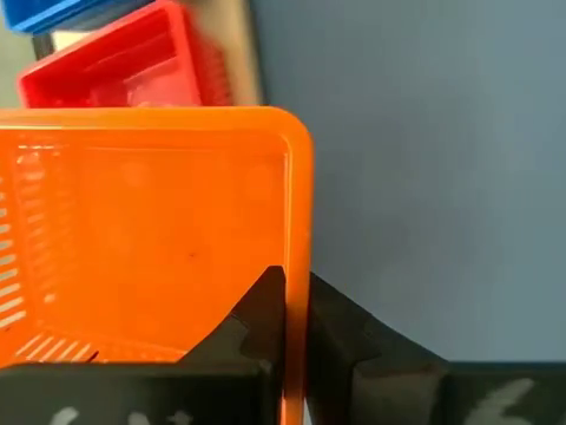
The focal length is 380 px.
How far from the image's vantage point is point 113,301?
18.6cm

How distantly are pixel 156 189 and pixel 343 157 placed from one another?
193mm

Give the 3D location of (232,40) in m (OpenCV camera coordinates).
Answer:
(-0.040, -0.134, 0.296)

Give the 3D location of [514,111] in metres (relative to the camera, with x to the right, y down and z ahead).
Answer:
(0.162, -0.071, 0.280)

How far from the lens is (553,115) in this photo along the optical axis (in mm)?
273

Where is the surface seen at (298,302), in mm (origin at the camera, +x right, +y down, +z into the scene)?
(3, 18, 78)

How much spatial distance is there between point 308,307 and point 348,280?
27.4 centimetres

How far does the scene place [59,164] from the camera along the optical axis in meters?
0.176

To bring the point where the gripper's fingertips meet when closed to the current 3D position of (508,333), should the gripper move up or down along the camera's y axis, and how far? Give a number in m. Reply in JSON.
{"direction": "down", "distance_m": 0.075}

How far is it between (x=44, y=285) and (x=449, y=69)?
0.987 ft

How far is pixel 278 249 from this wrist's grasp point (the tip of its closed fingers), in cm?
5.4

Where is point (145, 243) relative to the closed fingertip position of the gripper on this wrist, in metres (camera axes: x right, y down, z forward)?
(-0.067, -0.005, 0.067)

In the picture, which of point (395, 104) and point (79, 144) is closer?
point (79, 144)

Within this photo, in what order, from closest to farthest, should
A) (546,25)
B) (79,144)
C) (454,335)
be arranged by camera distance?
1. (79,144)
2. (546,25)
3. (454,335)

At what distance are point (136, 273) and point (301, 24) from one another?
243 millimetres

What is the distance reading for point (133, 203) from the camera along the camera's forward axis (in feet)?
0.570

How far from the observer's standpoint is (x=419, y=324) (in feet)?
1.091

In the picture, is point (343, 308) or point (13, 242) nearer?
point (343, 308)

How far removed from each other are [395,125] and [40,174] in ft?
0.816

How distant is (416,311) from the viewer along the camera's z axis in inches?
13.04

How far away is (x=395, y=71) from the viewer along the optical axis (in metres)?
0.300

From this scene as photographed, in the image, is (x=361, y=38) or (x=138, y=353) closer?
(x=138, y=353)

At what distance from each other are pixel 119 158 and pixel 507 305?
29.9 cm

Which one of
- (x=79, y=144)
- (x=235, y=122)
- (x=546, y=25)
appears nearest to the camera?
(x=235, y=122)

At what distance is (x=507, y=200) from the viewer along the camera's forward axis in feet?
0.958

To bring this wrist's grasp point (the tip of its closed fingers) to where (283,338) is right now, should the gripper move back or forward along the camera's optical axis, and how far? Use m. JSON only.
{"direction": "back", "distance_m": 0.040}

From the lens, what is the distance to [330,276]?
1.152 feet
